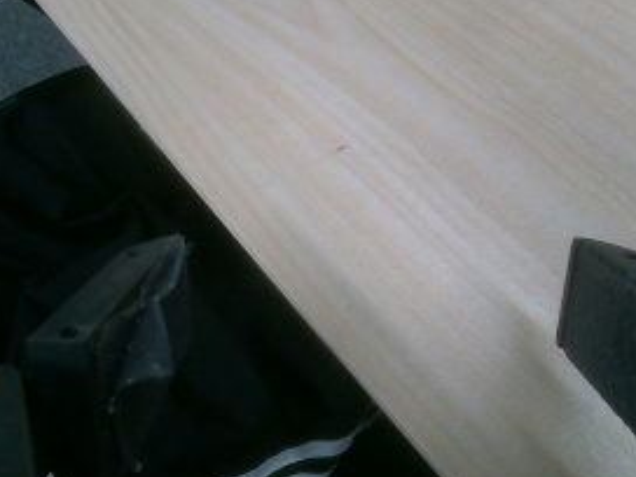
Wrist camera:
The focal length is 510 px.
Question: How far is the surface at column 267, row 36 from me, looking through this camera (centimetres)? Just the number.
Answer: 16.1

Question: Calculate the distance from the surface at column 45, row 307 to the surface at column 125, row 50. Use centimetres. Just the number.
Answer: 12.2

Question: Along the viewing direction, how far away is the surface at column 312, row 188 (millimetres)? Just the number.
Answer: 141

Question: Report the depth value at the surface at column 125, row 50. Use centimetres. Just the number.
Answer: 17.0

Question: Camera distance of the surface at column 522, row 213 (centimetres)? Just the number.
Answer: 12.9

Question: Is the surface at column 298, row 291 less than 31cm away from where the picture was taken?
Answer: yes

